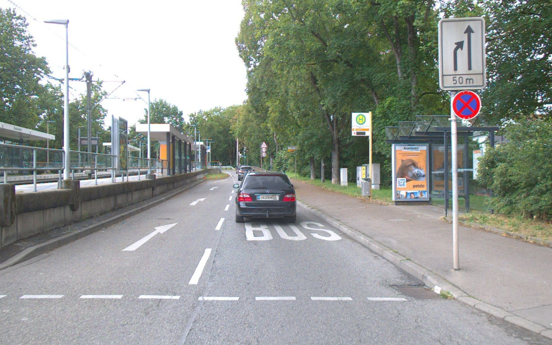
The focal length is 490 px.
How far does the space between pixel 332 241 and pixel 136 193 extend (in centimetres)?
1060

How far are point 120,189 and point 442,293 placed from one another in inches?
483

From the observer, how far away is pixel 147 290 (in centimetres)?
635

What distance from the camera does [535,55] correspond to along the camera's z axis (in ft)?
52.1

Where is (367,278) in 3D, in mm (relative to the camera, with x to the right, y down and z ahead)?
(1358, 1499, 7197)

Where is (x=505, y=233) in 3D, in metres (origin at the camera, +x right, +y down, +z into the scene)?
(4.89, 1.24, 10.35)

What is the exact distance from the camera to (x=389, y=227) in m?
12.1

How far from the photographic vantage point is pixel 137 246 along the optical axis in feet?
32.4

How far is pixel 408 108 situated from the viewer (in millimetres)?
21272

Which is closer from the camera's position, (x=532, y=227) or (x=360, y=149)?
(x=532, y=227)

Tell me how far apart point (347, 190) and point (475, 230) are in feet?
49.8

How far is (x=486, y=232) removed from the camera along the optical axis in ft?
35.3

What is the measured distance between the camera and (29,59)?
51.8m

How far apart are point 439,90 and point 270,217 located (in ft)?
49.7

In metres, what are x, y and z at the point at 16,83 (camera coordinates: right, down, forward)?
(-27.77, -9.14, 52.15)

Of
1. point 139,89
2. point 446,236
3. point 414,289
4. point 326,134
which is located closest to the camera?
point 414,289

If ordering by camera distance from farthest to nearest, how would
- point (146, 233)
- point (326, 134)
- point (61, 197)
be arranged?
point (326, 134), point (146, 233), point (61, 197)

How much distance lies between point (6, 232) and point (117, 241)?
2.36 m

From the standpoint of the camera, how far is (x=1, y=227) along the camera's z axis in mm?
8184

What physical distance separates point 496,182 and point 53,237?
34.5 feet

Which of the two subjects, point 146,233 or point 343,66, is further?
point 343,66

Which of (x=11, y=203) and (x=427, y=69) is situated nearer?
(x=11, y=203)

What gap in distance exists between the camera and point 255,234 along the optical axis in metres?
11.8
